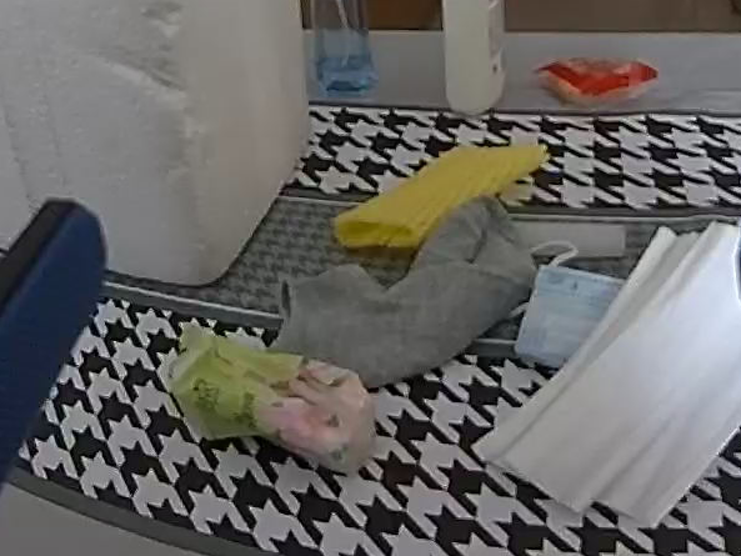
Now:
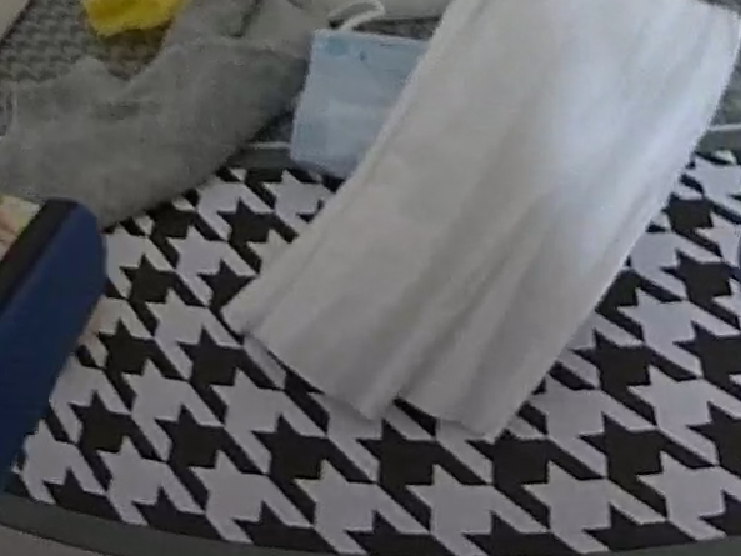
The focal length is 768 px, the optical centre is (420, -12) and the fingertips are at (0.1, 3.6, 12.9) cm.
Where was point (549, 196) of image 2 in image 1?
[699, 382]
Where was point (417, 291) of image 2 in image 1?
[612, 439]
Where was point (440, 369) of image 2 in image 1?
[622, 485]
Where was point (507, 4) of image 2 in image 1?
[681, 260]
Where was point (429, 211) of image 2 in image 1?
[623, 390]
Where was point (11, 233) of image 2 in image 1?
[323, 386]
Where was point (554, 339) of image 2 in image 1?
[694, 470]
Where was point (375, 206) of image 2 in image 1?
[589, 385]
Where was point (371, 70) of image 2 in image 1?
[580, 296]
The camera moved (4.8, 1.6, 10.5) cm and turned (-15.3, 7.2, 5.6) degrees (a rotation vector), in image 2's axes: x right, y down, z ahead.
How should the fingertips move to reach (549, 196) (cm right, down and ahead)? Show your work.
Match in image 1: (699, 382)
Lens distortion: too large to triangulate
Depth ~ 16.0 cm
Right of the camera ~ 2.8 cm
Down from the camera ~ 4.5 cm
Offset = (right, down, depth) - fingertips = (2.8, 4.5, 16.0) - (0.1, 3.6, 12.9) = (2.7, 0.9, 3.1) cm
Would closing now pinch that exact spot? no
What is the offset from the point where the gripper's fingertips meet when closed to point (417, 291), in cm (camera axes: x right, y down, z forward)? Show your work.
Match in image 1: (612, 439)
Lens distortion: too large to triangulate
Depth ~ 15.5 cm
Right of the camera ~ -0.1 cm
Down from the camera ~ 6.5 cm
Offset = (right, down, depth) - fingertips = (-0.1, 6.5, 15.5) - (0.1, 3.6, 12.9) = (-0.2, 2.9, 2.6) cm
Would closing now pinch that exact spot? no
